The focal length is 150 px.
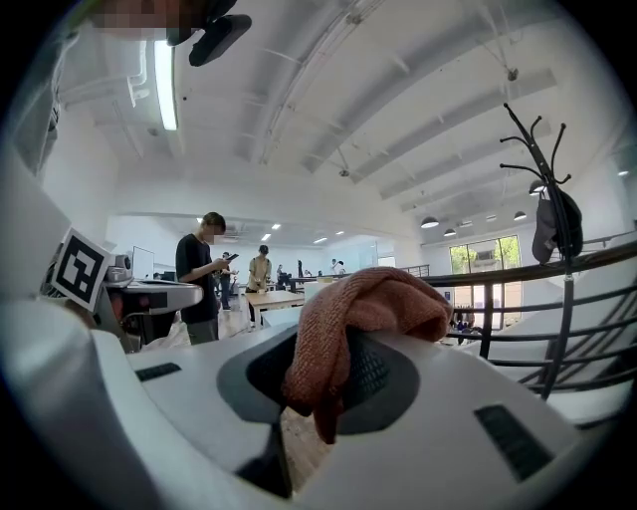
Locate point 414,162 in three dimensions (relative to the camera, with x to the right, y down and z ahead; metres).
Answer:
(2.446, -2.275, 3.260)

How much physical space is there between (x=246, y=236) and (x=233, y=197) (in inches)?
136.80

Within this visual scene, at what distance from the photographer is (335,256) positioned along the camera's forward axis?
6.485m

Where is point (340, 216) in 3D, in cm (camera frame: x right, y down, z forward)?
(53.2, -89.2, 400.1)

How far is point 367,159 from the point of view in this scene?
3.446 m

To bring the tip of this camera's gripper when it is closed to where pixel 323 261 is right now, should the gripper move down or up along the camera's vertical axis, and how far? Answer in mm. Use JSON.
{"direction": "down", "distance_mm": 459}

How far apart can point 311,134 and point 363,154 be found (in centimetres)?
144.4

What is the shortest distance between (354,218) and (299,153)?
228.8 cm

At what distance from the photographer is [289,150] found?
2.876 meters

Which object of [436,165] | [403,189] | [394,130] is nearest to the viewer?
[394,130]

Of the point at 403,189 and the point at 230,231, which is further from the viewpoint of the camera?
the point at 230,231

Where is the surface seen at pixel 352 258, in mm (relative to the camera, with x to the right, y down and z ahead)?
(1357, 384, 6371)

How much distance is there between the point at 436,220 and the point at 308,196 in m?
3.539

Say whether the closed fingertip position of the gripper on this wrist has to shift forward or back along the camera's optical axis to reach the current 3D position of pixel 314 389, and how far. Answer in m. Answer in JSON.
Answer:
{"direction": "back", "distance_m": 0.042}

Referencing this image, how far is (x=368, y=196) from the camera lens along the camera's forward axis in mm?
4675

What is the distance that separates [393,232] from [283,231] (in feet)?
13.879

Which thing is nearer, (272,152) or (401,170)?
(272,152)

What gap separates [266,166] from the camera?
3033 mm

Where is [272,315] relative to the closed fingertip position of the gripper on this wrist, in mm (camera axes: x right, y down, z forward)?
(-414, 512, 1093)

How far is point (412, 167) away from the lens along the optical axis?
344.5cm

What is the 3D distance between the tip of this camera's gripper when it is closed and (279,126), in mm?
2873

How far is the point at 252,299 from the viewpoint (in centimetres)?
202.5

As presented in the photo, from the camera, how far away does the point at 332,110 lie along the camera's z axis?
2043 mm

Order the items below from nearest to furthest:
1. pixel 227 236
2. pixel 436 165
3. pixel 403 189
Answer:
pixel 436 165, pixel 403 189, pixel 227 236

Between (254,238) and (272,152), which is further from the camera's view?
(254,238)

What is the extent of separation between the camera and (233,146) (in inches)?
93.44

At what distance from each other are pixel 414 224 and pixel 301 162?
5200 millimetres
